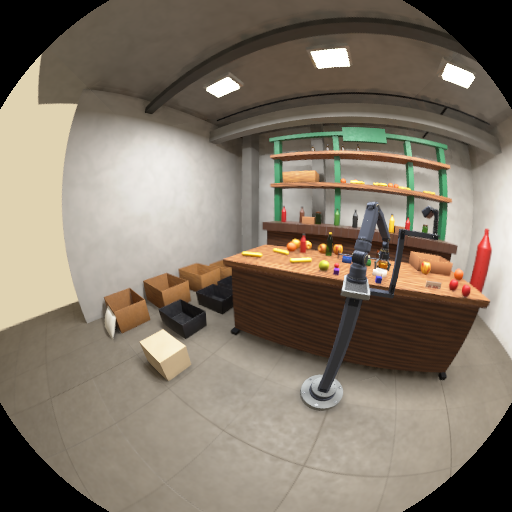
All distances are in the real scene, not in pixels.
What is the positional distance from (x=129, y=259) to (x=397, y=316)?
333.0 cm

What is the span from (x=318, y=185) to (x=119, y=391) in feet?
11.256

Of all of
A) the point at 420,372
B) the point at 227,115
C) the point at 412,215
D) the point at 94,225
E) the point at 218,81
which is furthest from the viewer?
the point at 227,115

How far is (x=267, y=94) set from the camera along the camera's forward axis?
2.096m

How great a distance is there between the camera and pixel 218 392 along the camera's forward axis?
113.0cm

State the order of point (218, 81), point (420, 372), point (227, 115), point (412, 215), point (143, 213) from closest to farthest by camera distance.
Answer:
point (420, 372)
point (218, 81)
point (412, 215)
point (143, 213)
point (227, 115)

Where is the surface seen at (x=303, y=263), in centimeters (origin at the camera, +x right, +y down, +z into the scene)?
(43.6, 6.9, 159.2)

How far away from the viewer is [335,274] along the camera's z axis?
127.6 centimetres

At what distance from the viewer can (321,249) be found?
1.916 m

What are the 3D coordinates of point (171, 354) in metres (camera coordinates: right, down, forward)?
(-0.706, 0.823, 1.211)

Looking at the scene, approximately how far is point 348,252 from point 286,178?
1481 millimetres

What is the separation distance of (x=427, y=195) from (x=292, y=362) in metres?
2.789

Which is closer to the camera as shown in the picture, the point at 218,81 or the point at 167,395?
the point at 167,395

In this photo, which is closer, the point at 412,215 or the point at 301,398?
the point at 301,398

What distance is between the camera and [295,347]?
1597 mm

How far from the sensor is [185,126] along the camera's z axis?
260.7 cm

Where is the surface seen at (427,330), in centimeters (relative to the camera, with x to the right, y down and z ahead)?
(143.1, 62.1, 89.1)

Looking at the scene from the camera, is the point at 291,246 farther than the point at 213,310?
No

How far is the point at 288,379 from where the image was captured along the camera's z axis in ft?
4.185

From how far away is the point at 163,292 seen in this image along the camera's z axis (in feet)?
7.160

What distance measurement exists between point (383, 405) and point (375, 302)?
35.97 inches

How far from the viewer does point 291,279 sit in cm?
139.6

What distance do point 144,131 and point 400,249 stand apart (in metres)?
3.463
